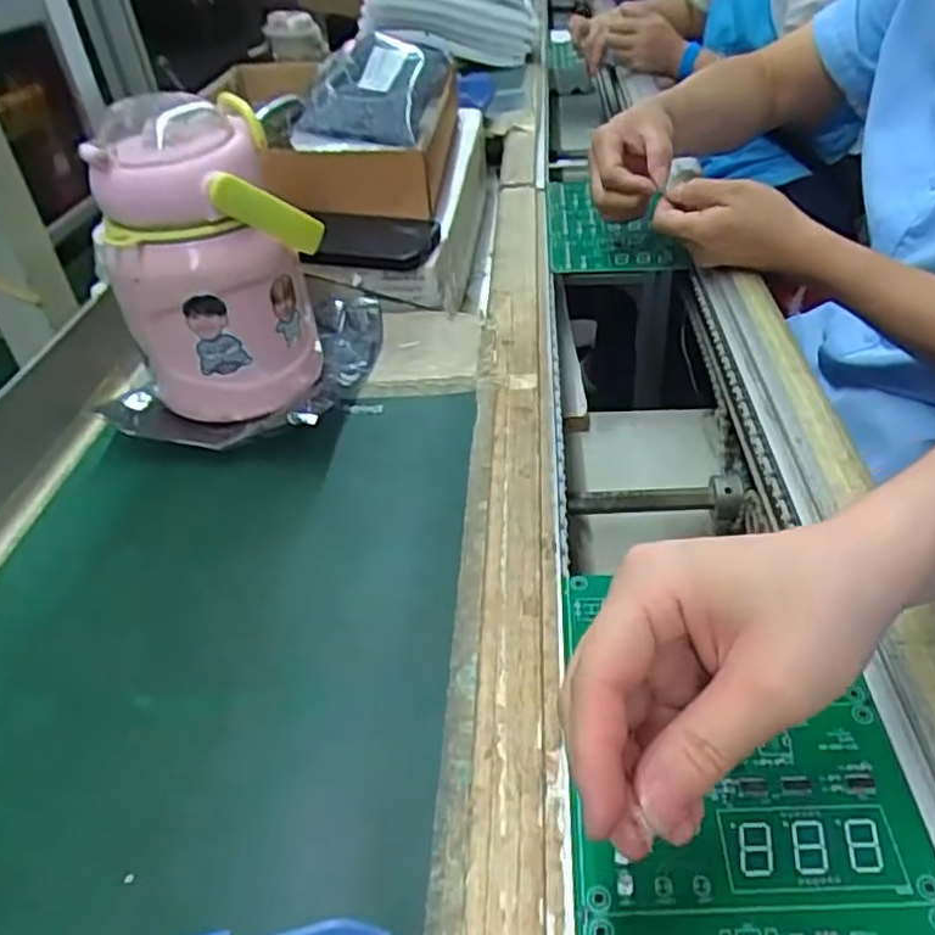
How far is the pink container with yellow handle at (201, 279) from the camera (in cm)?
43.8
